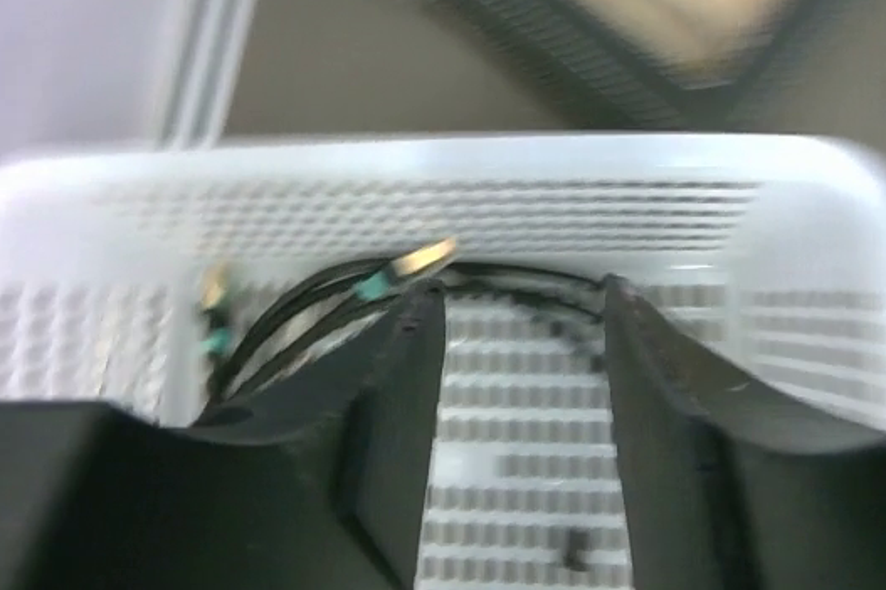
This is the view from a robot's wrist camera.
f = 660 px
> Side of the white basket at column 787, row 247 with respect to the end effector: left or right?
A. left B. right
B
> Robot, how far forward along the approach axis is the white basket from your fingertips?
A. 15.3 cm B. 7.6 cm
B
